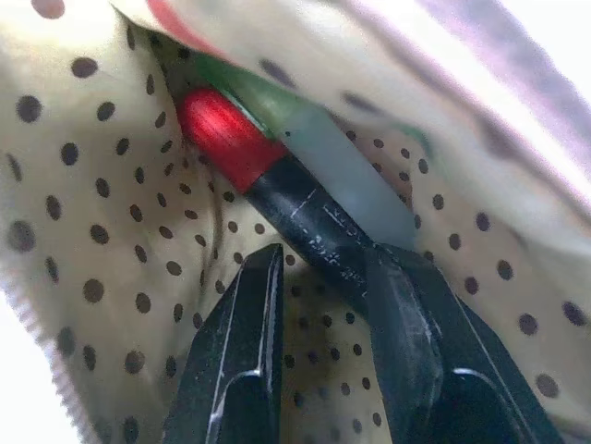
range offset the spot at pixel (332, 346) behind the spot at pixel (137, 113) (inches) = 1.3
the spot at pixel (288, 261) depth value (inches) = 4.5
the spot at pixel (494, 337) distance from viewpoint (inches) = 2.5
